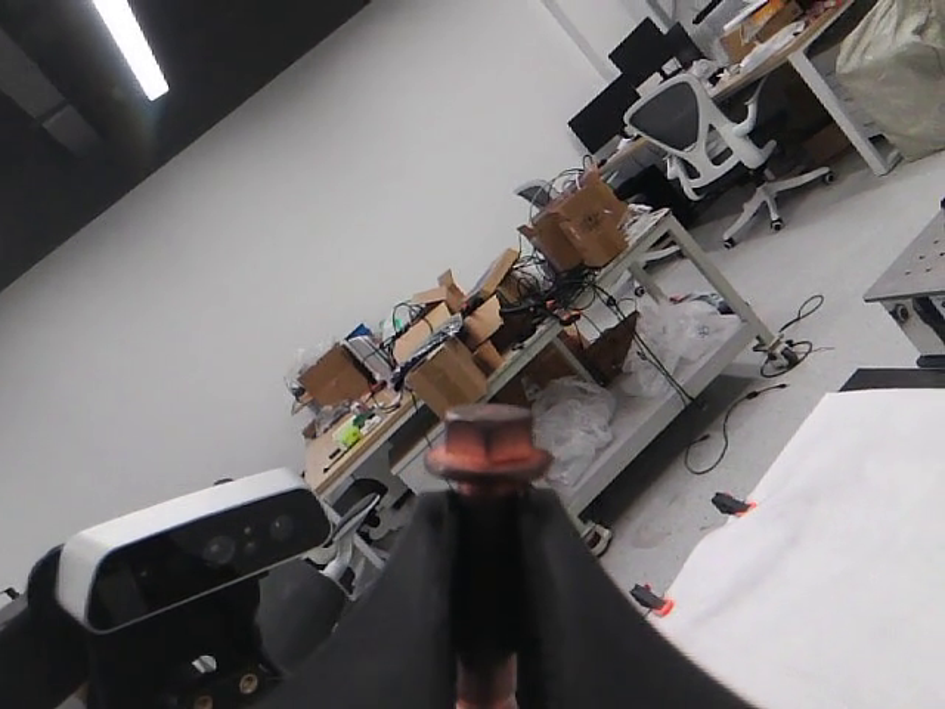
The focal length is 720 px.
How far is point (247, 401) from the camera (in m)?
3.745
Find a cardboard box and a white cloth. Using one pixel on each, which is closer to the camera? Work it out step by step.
Cardboard box: pixel (448, 380), depth ~ 240.9 cm
White cloth: pixel (812, 609), depth ~ 55.0 cm
Compare the depths: 55.0 < 240.9
Closer to the camera: white cloth
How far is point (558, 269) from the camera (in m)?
2.680
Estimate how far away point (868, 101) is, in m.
2.929
